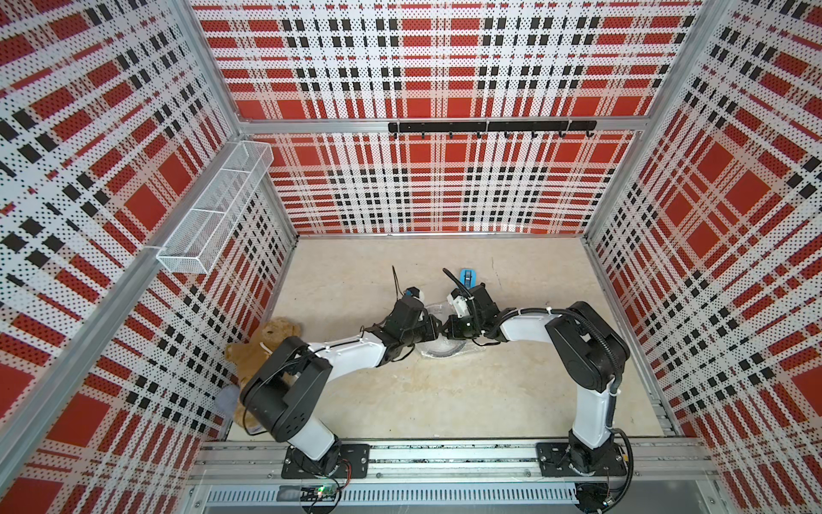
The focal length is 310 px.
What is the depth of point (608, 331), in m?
0.541
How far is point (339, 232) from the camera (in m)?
1.278
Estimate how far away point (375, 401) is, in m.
0.844
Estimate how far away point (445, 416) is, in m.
0.824
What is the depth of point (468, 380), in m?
0.879
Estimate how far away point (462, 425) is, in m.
0.805
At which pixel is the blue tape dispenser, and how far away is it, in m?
(468, 277), 1.049 m
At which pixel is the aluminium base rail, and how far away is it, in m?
(400, 472), 0.740 m
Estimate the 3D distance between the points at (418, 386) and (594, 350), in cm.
50.3
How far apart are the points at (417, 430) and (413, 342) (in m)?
0.232
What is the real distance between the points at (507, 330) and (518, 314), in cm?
5.2
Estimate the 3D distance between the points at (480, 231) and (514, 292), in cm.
32.8
